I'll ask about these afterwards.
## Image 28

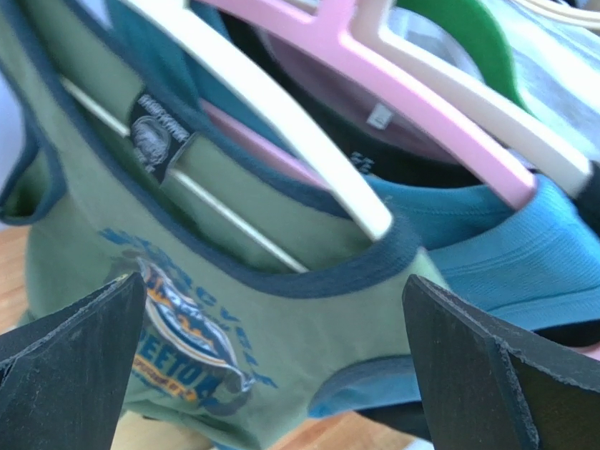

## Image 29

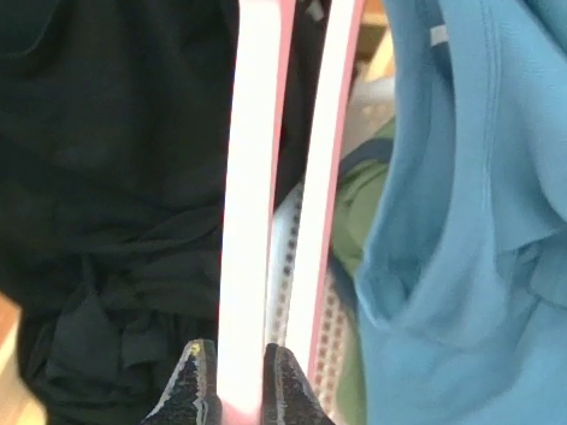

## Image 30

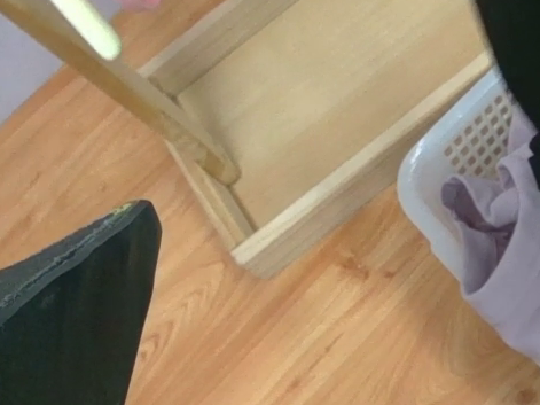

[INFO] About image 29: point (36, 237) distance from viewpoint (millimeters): 612
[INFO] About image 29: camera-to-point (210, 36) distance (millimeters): 466
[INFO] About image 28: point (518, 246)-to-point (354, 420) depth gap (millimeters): 367
